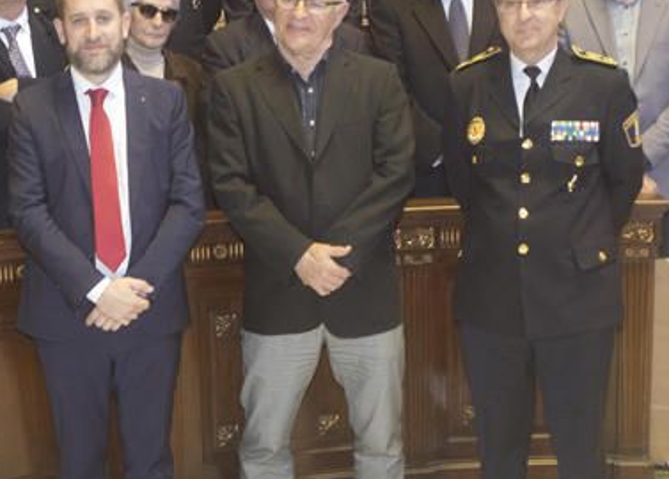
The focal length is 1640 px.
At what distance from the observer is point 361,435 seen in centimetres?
421

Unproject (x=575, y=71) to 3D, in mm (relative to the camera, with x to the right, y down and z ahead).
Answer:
(577, -402, 3964)

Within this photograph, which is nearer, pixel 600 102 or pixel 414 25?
pixel 600 102

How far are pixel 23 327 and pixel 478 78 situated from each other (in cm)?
126

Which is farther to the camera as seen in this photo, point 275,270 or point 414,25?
point 414,25

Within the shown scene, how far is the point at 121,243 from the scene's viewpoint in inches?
153

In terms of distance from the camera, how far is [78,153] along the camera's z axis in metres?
3.87

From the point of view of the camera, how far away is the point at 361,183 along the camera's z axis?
13.2 feet

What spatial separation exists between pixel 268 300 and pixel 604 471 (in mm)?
927

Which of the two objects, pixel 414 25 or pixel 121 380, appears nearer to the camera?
pixel 121 380

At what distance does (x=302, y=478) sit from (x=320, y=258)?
2.96ft

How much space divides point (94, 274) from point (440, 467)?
132 centimetres

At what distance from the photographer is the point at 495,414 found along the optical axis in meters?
4.10

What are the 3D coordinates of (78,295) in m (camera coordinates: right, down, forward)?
(-0.59, 0.13, 3.76)

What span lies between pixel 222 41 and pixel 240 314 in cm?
79

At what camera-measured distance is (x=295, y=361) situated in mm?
4086

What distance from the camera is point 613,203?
403 cm

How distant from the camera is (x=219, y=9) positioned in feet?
18.3

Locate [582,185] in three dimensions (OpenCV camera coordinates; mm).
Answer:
(592, -130, 3960)

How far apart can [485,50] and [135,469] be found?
4.76 feet

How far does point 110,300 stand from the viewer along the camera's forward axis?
3.76 metres
